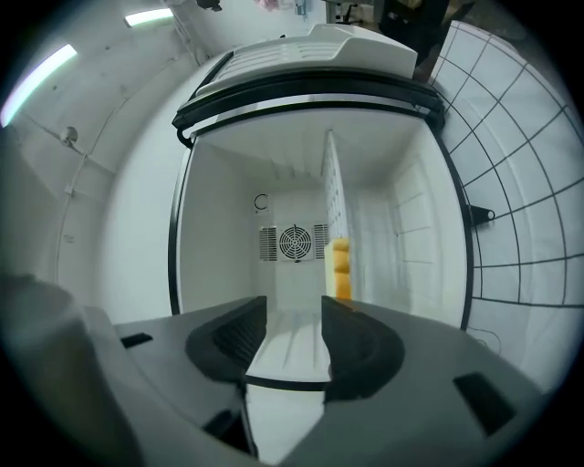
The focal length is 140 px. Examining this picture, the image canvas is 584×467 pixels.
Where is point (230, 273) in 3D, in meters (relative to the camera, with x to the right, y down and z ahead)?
(-0.140, 0.093, 0.287)

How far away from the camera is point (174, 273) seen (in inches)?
6.54

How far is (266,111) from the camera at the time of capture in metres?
0.165

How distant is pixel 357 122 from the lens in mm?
171

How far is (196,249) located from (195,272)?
3.8 centimetres

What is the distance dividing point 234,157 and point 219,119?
8.2 cm

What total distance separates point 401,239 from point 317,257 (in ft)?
0.695

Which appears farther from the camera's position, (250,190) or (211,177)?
(250,190)

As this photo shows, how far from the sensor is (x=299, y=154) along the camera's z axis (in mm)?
257

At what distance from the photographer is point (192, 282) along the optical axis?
0.607 ft

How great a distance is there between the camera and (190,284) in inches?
7.06

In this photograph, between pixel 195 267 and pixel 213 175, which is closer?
pixel 195 267

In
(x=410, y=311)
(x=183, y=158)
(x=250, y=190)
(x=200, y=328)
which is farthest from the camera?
(x=250, y=190)

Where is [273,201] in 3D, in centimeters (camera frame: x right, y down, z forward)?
(-5.5, -8.7, 38.2)

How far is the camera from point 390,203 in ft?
1.008

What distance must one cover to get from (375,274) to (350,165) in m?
0.272

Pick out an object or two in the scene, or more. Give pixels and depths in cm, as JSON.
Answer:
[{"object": "bread", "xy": [341, 269], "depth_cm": 14.8}]

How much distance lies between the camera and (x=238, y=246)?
329 mm
